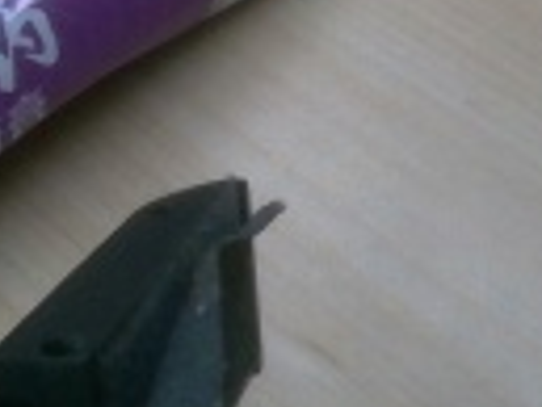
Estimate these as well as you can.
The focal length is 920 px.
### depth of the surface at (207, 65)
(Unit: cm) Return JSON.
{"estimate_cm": 16.4}

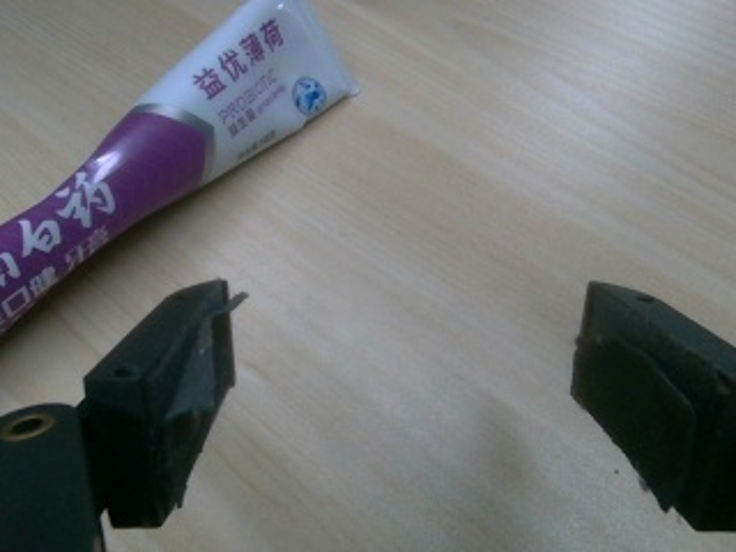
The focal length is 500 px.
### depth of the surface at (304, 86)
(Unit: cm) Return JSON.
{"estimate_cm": 16.6}

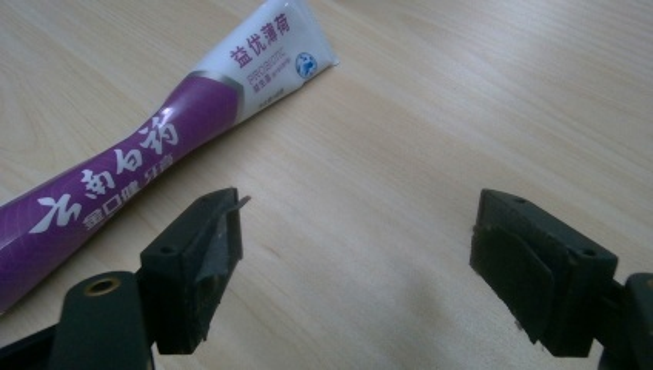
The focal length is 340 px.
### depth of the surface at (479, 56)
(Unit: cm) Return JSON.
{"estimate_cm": 19.2}

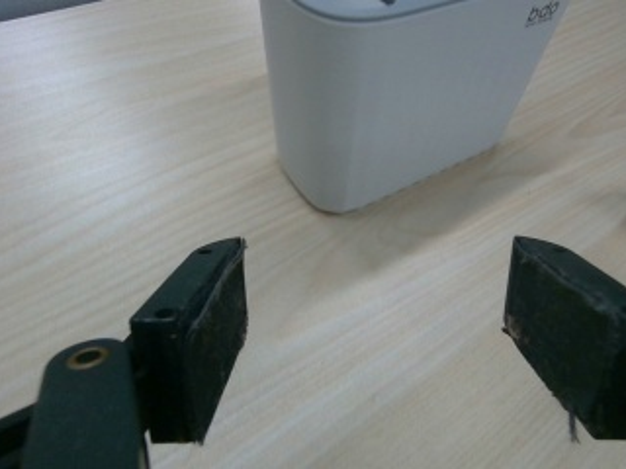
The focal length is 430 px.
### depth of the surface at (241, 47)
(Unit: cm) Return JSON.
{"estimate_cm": 34.2}

